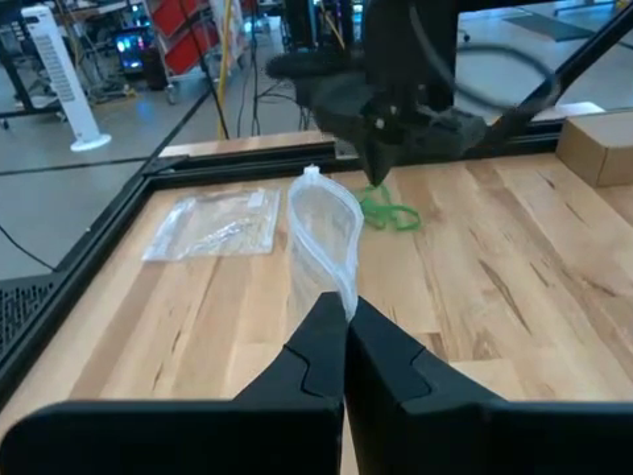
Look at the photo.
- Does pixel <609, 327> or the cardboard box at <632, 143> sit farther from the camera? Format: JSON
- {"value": "cardboard box at <632, 143>"}
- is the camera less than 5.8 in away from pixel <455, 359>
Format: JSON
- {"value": false}
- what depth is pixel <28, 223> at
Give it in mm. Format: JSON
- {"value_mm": 2200}
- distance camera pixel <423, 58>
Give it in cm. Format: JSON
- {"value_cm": 29.5}
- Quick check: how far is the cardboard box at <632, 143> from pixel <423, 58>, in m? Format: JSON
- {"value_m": 0.345}
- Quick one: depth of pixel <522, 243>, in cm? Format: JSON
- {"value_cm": 44.0}
